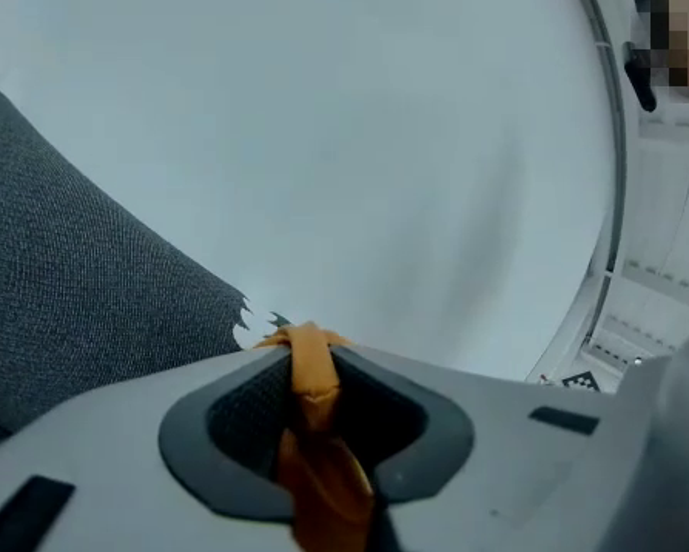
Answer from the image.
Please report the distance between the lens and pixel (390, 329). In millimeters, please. 397
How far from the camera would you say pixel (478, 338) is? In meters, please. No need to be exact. 0.60
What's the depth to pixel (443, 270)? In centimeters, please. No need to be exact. 40
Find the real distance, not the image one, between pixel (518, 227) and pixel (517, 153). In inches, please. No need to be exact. 7
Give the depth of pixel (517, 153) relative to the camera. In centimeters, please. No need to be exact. 40
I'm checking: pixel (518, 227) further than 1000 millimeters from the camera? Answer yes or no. No
